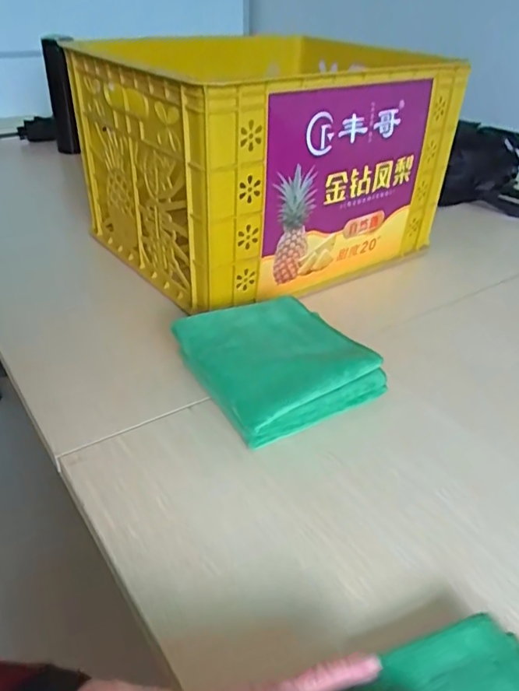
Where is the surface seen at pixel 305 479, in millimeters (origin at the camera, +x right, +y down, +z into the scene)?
(41, 120, 489)

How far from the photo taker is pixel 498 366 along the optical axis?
0.744 metres

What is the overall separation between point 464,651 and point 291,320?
1.183ft

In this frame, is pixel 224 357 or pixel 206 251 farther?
pixel 206 251

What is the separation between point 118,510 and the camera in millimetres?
456

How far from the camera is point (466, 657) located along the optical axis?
0.343m

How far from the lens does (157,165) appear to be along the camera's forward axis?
0.693 m

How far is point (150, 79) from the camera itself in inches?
26.04

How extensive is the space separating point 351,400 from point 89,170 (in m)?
0.603

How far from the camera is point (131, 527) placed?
0.443 metres

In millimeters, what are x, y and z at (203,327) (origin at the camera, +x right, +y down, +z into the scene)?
(-62, -20, 601)

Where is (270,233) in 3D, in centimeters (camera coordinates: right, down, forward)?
(1.4, -14.3, 70.3)

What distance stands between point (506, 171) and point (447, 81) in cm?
63.0

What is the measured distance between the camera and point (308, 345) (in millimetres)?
580

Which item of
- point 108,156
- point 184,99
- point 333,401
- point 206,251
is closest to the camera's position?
point 333,401

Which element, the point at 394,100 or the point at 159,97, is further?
the point at 394,100

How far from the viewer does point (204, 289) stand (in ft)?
2.330

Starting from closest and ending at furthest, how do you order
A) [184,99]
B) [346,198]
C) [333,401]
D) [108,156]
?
[333,401], [184,99], [346,198], [108,156]

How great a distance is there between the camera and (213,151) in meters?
0.599

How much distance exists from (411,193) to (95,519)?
681mm

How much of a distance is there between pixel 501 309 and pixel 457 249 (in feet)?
1.371

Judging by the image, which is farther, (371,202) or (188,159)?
(371,202)

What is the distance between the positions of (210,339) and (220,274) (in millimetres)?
143
